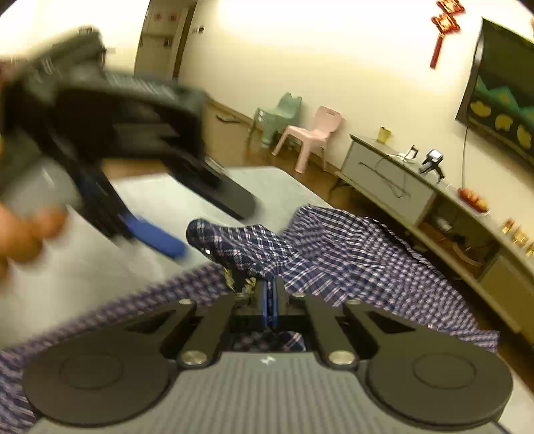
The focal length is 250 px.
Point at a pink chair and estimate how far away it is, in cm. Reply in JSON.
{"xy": [314, 137], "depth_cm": 180.7}
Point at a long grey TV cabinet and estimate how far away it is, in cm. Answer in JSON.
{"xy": [417, 190], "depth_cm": 119.4}
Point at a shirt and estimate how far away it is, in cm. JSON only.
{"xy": [360, 254], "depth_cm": 33.8}
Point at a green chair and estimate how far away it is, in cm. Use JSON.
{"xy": [280, 114], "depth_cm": 206.1}
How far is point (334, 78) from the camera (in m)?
1.77
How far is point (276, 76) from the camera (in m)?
2.26
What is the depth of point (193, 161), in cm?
11.4
